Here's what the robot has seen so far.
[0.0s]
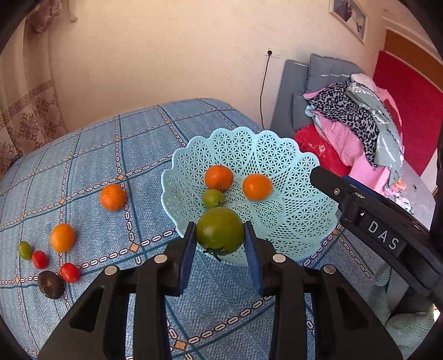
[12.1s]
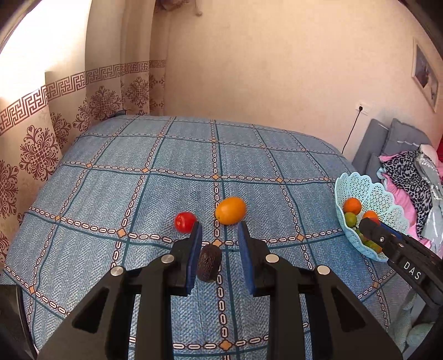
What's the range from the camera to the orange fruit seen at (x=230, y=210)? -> The orange fruit seen at (x=230, y=210) sits about 21.9 cm away.
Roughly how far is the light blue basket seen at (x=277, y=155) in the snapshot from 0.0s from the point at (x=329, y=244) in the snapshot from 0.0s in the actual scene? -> Somewhere around 16.1 cm.
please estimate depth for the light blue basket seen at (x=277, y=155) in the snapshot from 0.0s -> 26.2 cm, roughly.
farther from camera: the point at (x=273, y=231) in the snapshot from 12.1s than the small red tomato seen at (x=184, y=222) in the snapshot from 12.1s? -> Yes
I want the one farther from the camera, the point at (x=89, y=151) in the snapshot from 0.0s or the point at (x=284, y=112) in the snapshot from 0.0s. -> The point at (x=284, y=112) in the snapshot from 0.0s lies farther out.
